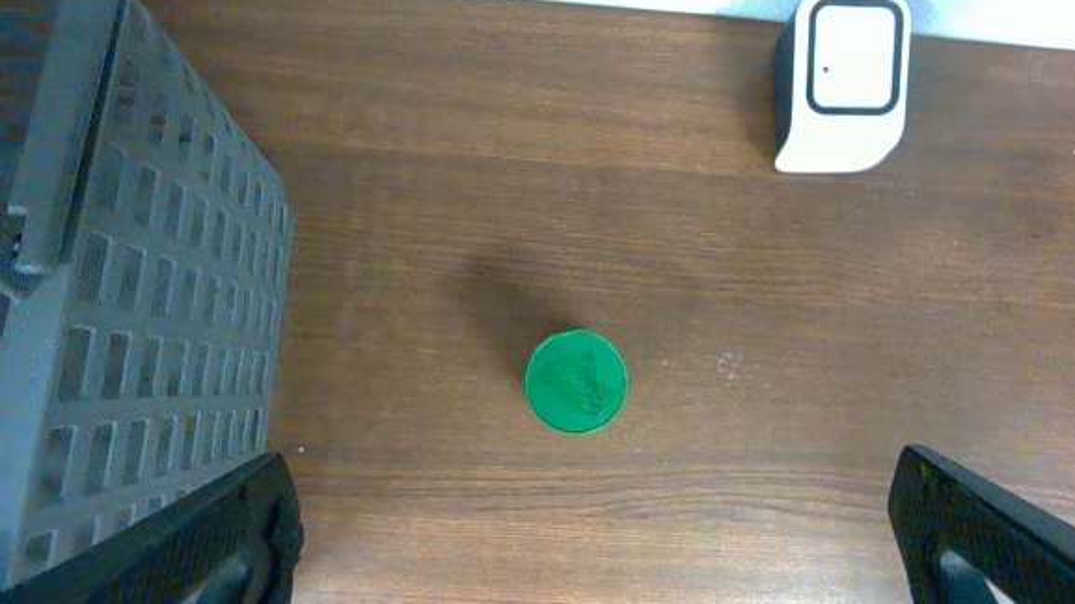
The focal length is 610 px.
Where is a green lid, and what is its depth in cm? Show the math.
Pixel: (578, 377)
Opposite edges: (576, 330), (576, 433)
Apparent span = 433 − 330 = 103 px
Real span ≈ 6.4 cm
Distance = focal length × real span / apparent span = 610 × 6.4 / 103 = 37.9 cm
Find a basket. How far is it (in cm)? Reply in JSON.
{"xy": [146, 220], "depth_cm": 25.4}
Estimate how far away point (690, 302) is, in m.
0.486
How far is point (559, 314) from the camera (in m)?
0.477
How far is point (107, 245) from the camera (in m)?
0.227
